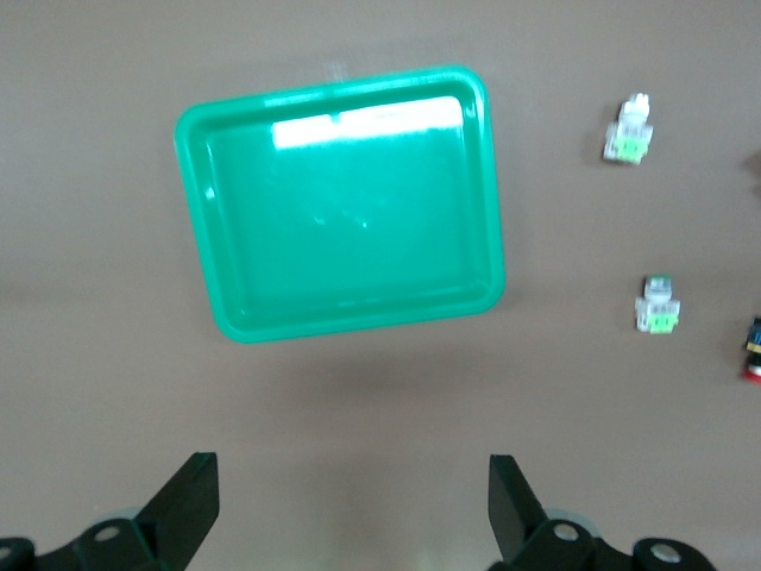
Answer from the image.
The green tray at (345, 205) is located 394mm from the end effector's fingertips.
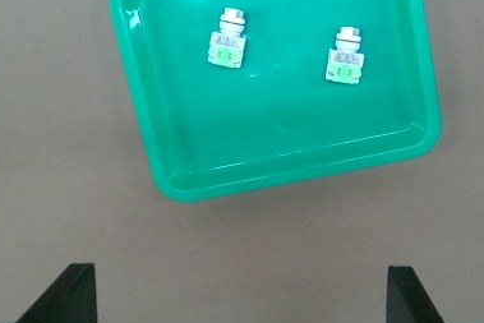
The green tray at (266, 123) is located 418mm from the end effector's fingertips.
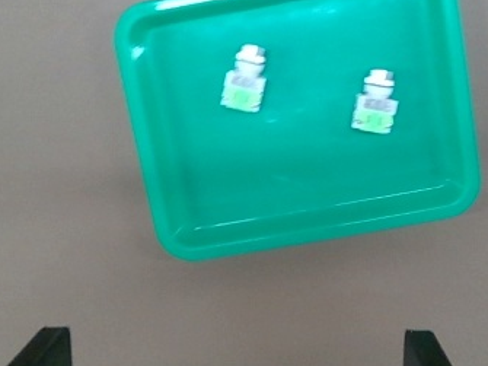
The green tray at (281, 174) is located 429mm from the end effector's fingertips.
